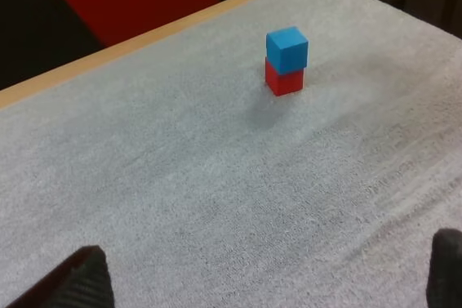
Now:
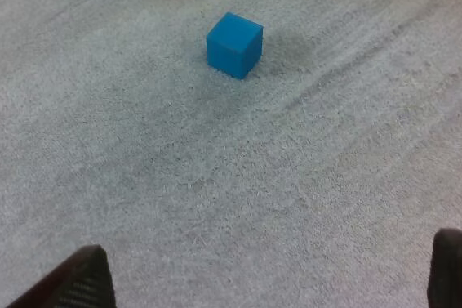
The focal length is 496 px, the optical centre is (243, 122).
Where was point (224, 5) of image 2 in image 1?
[284, 153]
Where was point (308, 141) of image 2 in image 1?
[370, 296]
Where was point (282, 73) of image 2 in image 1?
[340, 221]
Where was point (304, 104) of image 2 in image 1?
[364, 256]
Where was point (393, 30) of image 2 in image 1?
[450, 183]
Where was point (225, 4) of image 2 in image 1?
[285, 152]
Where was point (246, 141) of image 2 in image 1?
[307, 293]
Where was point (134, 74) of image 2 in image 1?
[200, 218]
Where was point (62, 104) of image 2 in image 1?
[133, 246]
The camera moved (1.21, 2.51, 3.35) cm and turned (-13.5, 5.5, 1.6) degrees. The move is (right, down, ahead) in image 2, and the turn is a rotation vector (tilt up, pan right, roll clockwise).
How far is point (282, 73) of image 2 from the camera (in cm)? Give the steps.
In image 1: (340, 221)
Lens distortion: small
With the camera's turn undone = (340, 221) rotated by (13.5, -5.5, -1.6) degrees = (291, 100)
Shift in y = 100 − 73 = 27 px
Pixels from centre = 100 − 122 = -22 px
Depth = (focal length × move down − pixels from centre × move ahead) ÷ shift = (496 × 2.51 − (-22) × 3.35) ÷ 27 = (1244.96 − (-73.7)) ÷ 27 = 1318.66 ÷ 27 = 48.8 cm
